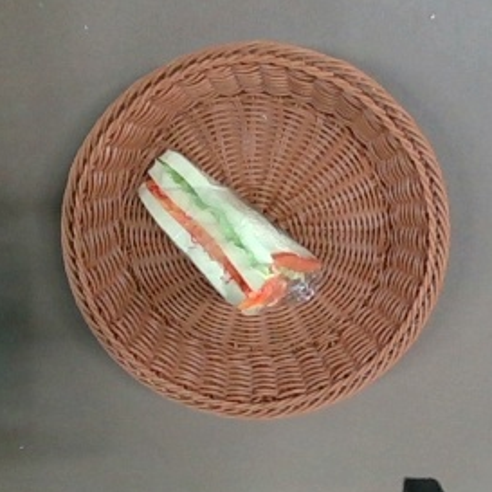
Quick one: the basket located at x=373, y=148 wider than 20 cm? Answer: yep
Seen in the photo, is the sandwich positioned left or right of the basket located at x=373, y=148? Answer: left
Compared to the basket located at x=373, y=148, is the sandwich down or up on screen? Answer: down
